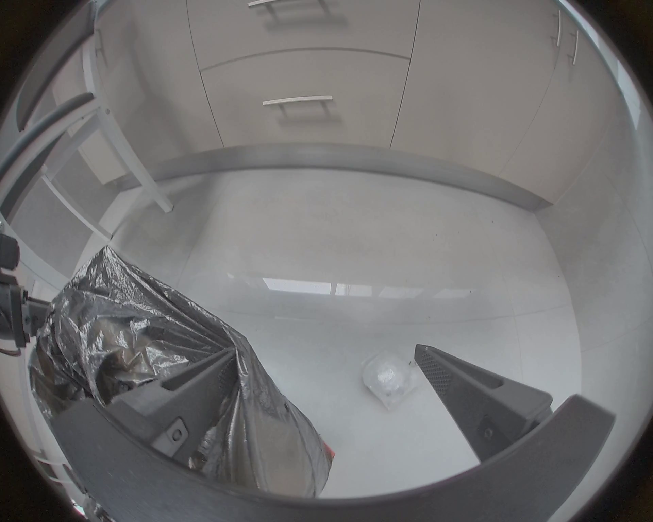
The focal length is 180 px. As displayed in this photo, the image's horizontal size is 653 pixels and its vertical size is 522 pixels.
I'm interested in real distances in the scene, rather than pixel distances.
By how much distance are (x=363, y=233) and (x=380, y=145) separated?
0.788ft

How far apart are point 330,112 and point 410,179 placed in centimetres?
33.1

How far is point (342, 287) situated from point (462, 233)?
37.1 cm

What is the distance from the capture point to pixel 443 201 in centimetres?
46.7

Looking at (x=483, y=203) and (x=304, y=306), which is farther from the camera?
(x=483, y=203)

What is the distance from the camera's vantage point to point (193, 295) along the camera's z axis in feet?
1.021

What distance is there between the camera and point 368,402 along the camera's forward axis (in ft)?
0.764

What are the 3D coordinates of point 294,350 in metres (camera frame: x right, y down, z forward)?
(-0.056, 0.151, 0.273)

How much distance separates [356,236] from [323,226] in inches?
3.10

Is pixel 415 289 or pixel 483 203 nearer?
pixel 415 289

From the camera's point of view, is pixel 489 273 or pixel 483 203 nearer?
pixel 489 273

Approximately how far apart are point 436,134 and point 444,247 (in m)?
0.287

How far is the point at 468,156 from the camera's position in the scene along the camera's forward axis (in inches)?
14.27

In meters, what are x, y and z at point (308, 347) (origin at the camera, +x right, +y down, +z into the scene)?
(-0.030, 0.145, 0.277)

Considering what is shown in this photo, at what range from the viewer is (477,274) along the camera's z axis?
34.8 centimetres

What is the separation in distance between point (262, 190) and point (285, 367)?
0.450m

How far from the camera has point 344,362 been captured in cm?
26.7

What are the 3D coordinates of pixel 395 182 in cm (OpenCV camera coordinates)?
(21.1, -24.3, 49.9)

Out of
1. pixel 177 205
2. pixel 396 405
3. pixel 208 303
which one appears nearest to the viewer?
pixel 396 405

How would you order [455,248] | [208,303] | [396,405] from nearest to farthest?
[396,405] < [208,303] < [455,248]

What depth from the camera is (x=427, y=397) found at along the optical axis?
9.09 inches

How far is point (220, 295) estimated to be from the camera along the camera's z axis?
12.42 inches

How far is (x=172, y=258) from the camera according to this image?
35.3 cm
